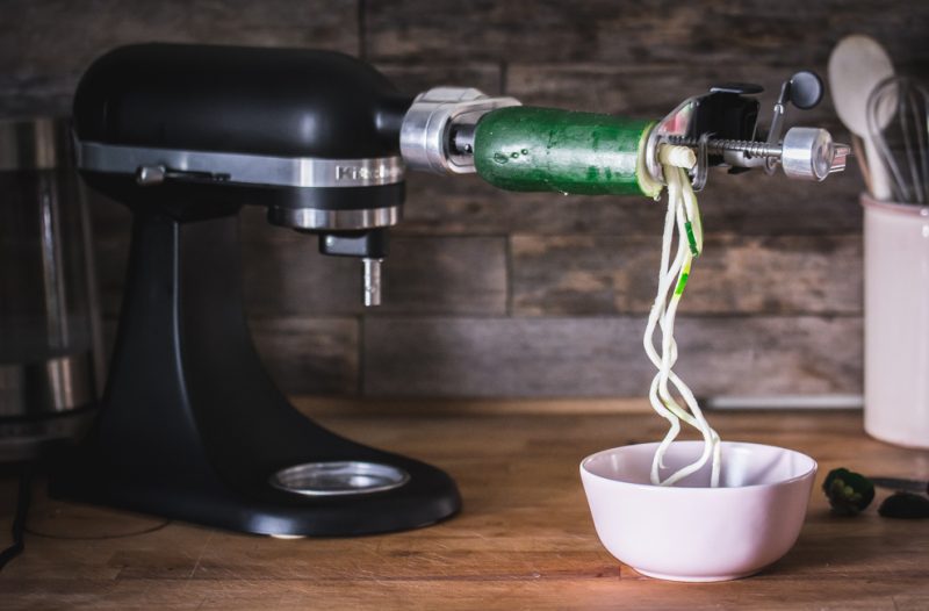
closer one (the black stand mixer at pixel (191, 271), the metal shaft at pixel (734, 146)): the metal shaft
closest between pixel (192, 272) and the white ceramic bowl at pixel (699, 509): the white ceramic bowl at pixel (699, 509)
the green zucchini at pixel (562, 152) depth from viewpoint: 1.42 meters
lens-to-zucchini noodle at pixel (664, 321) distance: 1.45 meters
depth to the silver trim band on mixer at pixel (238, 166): 1.57 meters
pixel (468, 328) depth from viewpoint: 1.98 meters
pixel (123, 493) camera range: 1.65 meters
